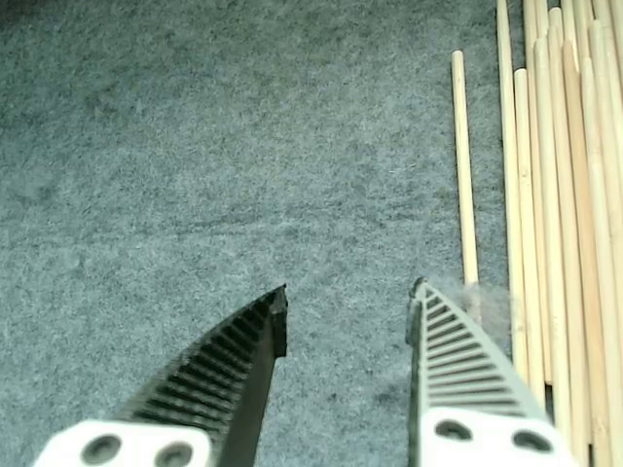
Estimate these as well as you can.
Tell me the distance between the spot at pixel (128, 174) and the chopsticks @ (555, 196). Report lengths in mm. A rough figure will do. Spell it out. -> Two hundred twenty-three millimetres
Measure how far the spot at pixel (273, 68) and the spot at pixel (189, 442) are from each other. Report lengths in mm. A rough figure will do. Spell it out. -> Two hundred seventeen millimetres
Given the spot at pixel (189, 442) and the chopsticks @ (555, 196), return the one closer to the camera. -> The spot at pixel (189, 442)
Checking: how far is the spot at pixel (128, 174) from my camera right now (mm)? A rough figure will do. Spell it out. -> Two hundred fifty-seven millimetres
Compared with the spot at pixel (368, 137), is the spot at pixel (507, 279) closer to the camera? Reply YES or NO. -> YES
depth from camera for the spot at pixel (273, 68)
Report lengths in mm. A rough figure will do. Spell it out. -> Two hundred forty-eight millimetres
Assess if the spot at pixel (311, 448) is at a larger distance from the camera than the spot at pixel (182, 51). Reply YES or NO. -> NO
Give the 3D distance separating the spot at pixel (311, 448) and the spot at pixel (182, 51). Report lengths in mm. A rough figure will do. Spell it out. -> Two hundred thirty-two millimetres
